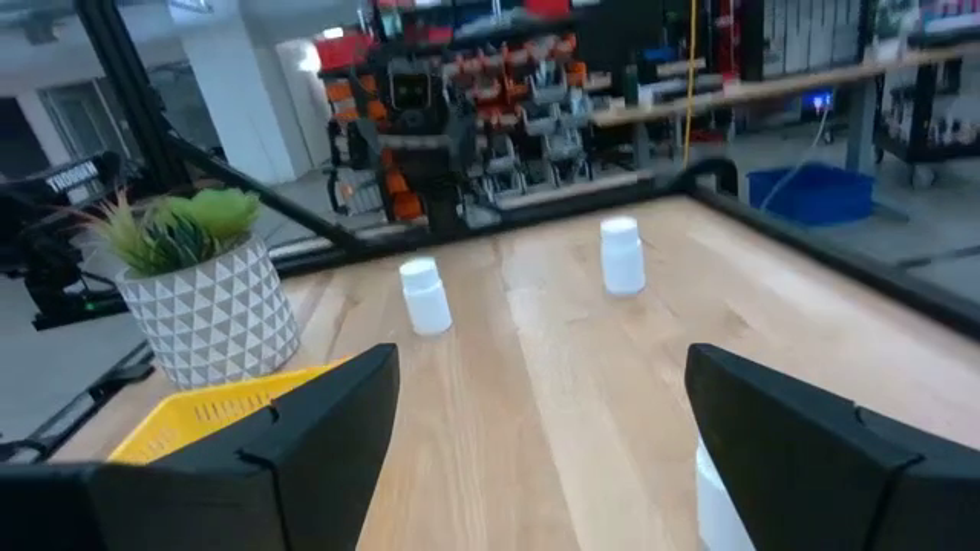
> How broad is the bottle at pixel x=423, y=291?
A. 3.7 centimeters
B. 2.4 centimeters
A
